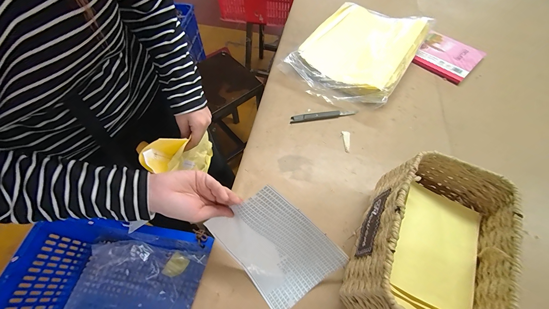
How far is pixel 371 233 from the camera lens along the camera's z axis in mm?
345

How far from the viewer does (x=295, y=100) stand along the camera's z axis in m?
0.628

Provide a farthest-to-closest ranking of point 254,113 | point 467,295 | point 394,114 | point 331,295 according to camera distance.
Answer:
point 254,113, point 394,114, point 331,295, point 467,295

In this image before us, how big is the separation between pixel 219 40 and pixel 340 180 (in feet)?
5.794

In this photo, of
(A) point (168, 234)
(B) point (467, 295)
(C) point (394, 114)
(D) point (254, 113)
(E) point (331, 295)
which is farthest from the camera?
(D) point (254, 113)

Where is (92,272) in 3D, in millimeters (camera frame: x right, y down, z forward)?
(-481, 311, 636)

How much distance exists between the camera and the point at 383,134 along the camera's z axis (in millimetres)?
576

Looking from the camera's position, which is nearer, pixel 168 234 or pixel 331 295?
pixel 331 295

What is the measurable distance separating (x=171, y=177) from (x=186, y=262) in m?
0.393

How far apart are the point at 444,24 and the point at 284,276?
3.215ft

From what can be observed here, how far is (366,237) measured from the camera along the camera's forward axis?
0.359 meters

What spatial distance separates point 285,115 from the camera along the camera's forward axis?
0.606m

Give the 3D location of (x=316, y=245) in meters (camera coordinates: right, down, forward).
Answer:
(0.067, 0.147, 0.390)

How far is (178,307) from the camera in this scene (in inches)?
23.49

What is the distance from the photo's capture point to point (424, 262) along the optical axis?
33.2cm

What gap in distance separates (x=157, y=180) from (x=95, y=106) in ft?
0.574

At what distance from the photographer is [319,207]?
489 mm

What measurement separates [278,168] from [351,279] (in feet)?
0.835

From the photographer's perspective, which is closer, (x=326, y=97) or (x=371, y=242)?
(x=371, y=242)

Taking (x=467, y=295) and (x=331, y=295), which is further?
(x=331, y=295)

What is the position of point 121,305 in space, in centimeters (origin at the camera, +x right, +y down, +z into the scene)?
(-38.2, 37.5, 60.1)

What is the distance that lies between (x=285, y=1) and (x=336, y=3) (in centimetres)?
27.6

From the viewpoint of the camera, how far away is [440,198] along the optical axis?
1.240 feet
